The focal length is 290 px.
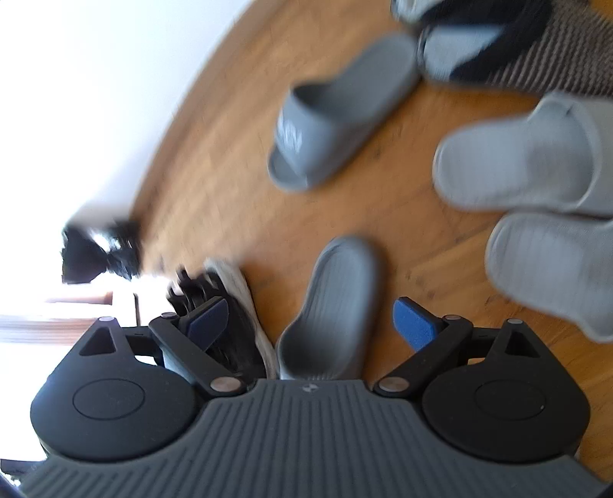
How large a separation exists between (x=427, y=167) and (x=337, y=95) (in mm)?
137

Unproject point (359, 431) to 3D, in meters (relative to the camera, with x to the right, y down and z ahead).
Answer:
(0.009, 0.036, 0.046)

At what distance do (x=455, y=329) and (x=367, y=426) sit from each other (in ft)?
0.166

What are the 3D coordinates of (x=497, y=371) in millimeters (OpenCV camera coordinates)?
(47, 32, 56)

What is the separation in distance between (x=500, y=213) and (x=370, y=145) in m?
0.145

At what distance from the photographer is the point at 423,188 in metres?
0.237

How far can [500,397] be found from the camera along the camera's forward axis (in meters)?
0.048

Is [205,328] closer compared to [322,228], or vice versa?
[205,328]

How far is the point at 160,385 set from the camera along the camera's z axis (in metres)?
0.055

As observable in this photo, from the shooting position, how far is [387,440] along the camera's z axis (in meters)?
0.043

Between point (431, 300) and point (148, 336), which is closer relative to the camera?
point (148, 336)

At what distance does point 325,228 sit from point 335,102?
0.144 metres

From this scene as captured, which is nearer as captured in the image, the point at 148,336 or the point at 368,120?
the point at 148,336

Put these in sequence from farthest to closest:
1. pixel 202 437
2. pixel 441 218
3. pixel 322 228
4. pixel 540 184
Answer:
1. pixel 322 228
2. pixel 441 218
3. pixel 540 184
4. pixel 202 437

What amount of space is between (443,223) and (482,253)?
0.144ft

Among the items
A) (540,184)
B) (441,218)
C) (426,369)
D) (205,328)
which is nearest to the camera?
(426,369)

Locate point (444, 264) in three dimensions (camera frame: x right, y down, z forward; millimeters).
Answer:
(115, 16, 229)

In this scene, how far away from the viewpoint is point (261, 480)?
3.5cm

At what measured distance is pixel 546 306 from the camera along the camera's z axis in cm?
16.3

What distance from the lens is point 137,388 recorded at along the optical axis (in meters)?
0.052

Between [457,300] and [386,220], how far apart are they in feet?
0.329

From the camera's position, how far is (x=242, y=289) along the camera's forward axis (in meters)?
0.412

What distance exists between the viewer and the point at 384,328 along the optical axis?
270 mm
